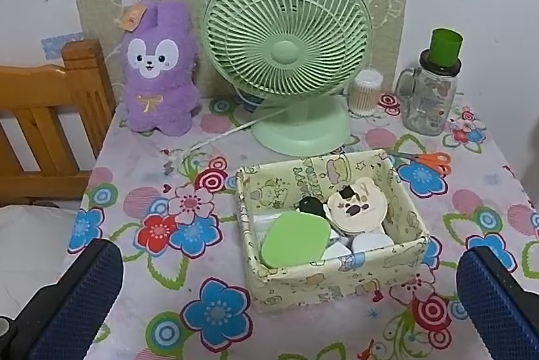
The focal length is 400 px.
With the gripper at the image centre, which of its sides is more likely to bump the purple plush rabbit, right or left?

left

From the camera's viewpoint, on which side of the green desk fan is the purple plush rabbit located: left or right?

left

